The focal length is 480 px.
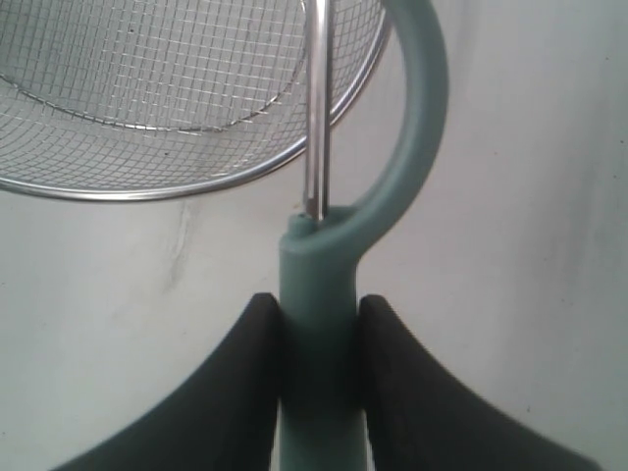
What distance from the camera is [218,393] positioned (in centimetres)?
7.7

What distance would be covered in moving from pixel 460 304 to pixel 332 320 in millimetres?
165

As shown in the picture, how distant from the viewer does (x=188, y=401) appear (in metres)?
0.075

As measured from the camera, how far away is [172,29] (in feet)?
0.918

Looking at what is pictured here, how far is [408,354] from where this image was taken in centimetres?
8.8

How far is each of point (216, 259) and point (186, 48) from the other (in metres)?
0.121

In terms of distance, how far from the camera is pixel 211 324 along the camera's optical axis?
0.886ft

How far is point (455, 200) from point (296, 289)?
0.170m

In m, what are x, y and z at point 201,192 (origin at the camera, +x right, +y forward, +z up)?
(-0.048, 0.208, 0.009)

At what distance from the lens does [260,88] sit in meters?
0.269

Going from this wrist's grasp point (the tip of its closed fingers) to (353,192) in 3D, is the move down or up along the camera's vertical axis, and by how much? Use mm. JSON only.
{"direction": "up", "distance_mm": 46}

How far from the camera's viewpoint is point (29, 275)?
0.287 m

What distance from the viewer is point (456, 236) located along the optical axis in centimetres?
25.5

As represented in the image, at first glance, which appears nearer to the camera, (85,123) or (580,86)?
(580,86)

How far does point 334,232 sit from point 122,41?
0.237 metres

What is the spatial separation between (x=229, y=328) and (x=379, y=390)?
0.191 m

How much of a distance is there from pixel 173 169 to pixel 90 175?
50 millimetres

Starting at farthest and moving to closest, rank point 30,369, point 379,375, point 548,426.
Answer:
1. point 30,369
2. point 548,426
3. point 379,375

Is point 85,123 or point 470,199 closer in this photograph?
point 470,199

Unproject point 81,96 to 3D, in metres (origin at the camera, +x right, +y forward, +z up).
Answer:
(-0.135, 0.286, 0.069)

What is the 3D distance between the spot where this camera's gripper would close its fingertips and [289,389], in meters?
0.014

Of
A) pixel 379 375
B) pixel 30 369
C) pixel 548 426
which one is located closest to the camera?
pixel 379 375

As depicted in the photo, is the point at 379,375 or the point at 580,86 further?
the point at 580,86

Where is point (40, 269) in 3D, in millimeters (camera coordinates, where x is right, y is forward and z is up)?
(-159, 286, -32)

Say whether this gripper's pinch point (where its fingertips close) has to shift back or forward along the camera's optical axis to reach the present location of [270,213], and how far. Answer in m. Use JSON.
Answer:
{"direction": "forward", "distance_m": 0.149}

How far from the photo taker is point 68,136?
11.31 inches

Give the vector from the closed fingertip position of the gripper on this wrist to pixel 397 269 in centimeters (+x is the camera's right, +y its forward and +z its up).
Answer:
(4.4, 13.8, 0.4)
